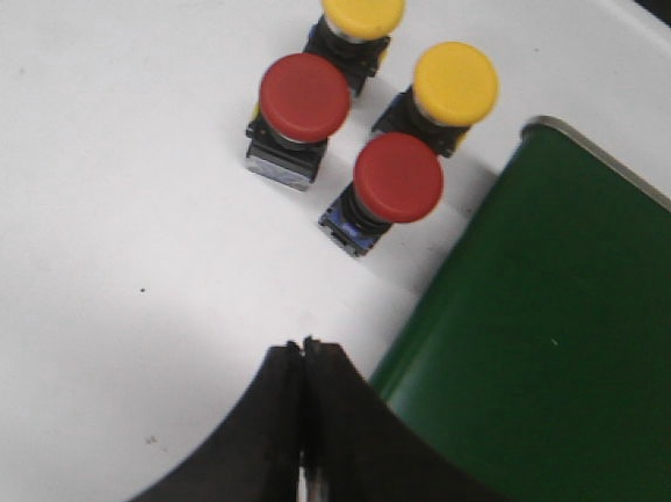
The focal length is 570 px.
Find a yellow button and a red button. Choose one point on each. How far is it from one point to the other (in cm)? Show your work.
Yellow button: pixel (455, 78), depth ≈ 25.0 cm
Red button: pixel (303, 97), depth ≈ 23.7 cm
Offset across the image ≈ 6.8 cm
Depth offset = 25.0 - 23.7 = 1.3 cm
Straight-line distance = sqrt(offset across the image^2 + depth offset^2) = sqrt(6.8^2 + 1.3^2) = 6.9 cm
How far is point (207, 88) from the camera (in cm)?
31.2
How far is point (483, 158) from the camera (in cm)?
32.6
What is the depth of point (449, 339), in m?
0.233
